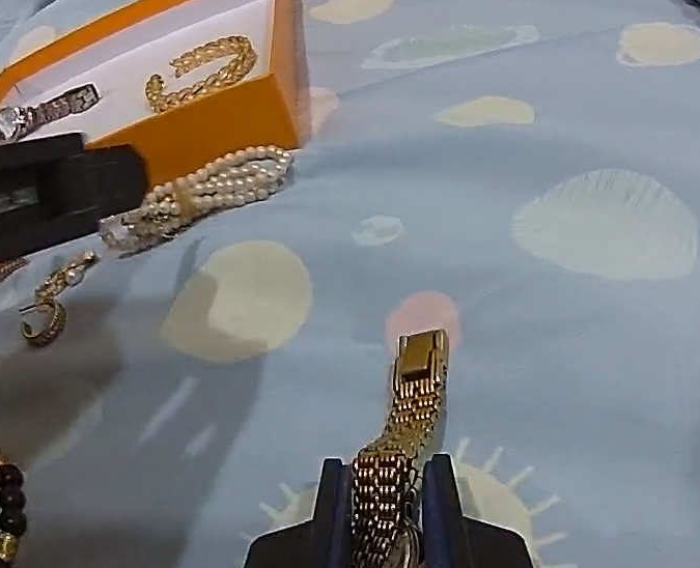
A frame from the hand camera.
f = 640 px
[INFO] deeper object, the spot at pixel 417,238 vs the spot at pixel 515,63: spot at pixel 515,63
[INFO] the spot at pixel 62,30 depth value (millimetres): 471
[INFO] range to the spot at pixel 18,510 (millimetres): 150
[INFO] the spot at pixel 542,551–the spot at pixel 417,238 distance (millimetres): 94
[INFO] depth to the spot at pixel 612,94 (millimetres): 201
